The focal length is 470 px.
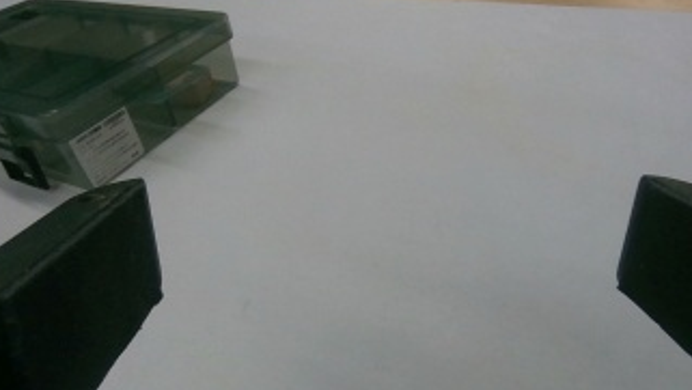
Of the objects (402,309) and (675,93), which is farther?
(675,93)

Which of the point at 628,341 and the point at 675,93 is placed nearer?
the point at 628,341

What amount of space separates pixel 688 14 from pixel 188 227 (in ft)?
1.191

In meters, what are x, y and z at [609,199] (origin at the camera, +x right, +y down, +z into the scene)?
(0.112, 0.002, 0.196)

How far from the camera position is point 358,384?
14.6 centimetres

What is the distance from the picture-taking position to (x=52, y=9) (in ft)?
1.162

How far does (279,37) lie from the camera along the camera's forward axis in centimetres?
38.3

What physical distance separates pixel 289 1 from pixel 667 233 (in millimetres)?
435

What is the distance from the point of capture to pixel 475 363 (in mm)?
146

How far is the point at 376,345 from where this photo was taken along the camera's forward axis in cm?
15.6

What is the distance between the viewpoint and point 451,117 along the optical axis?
0.856 ft

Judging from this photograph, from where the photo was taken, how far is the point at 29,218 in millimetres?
231

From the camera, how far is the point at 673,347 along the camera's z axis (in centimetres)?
14.2

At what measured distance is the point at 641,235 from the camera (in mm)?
80

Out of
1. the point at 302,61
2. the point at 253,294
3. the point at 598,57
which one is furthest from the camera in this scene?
the point at 302,61

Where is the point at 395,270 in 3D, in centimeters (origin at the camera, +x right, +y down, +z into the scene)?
(1.9, 2.9, 18.1)

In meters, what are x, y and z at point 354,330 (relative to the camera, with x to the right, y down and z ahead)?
(0.003, 0.047, 0.161)

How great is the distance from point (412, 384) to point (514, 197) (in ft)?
0.325

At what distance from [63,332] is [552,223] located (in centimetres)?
17.6

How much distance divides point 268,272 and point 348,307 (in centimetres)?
3.8

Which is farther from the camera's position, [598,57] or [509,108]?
[598,57]

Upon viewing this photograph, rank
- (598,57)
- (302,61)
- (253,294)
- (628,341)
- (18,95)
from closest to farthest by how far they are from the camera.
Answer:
(628,341)
(253,294)
(18,95)
(598,57)
(302,61)

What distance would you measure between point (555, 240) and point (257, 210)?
0.424ft
